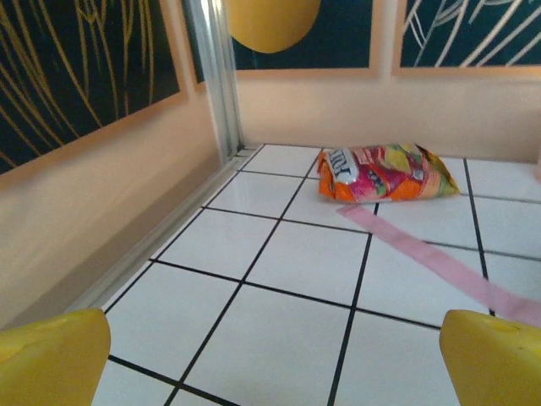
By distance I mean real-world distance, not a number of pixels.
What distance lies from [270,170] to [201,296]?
0.781ft

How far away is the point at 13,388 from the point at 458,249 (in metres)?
0.33

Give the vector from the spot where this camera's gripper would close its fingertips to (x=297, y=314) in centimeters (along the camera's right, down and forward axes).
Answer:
(2.1, 5.3, 17.2)

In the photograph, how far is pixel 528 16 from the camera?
390mm

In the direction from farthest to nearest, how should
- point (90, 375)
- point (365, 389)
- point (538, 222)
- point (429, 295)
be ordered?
point (538, 222) → point (429, 295) → point (365, 389) → point (90, 375)

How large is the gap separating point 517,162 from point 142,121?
1.609 ft

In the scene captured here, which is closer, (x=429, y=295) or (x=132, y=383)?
(x=132, y=383)

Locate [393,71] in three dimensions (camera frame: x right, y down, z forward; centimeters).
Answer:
(17.6, -18.9, 47.1)

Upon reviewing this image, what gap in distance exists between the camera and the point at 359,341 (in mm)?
240

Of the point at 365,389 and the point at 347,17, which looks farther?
the point at 347,17

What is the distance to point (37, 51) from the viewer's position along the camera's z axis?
29.7 cm

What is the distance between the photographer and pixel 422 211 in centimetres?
36.3

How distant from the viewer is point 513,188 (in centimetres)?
38.7

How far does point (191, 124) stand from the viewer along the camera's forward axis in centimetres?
51.5

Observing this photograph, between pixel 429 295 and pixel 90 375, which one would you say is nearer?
pixel 90 375

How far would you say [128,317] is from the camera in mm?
278

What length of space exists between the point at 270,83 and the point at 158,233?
31.0cm

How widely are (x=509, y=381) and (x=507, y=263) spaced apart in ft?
0.89

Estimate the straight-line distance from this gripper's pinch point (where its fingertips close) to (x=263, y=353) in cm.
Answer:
16.2

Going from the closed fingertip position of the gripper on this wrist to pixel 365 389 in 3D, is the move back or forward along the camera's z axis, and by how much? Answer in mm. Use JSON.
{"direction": "forward", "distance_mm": 117}

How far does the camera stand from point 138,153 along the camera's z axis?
416 mm

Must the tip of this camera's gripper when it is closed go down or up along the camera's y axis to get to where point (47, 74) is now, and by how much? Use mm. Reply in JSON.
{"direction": "up", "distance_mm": 155}

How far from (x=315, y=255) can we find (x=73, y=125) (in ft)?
0.91

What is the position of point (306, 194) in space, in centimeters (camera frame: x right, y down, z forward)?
(4.7, -1.3, 41.7)

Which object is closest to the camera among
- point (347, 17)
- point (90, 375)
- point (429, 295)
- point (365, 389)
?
point (90, 375)

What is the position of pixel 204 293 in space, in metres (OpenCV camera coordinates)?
(-0.057, 0.078, 0.293)

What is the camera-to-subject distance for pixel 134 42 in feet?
1.31
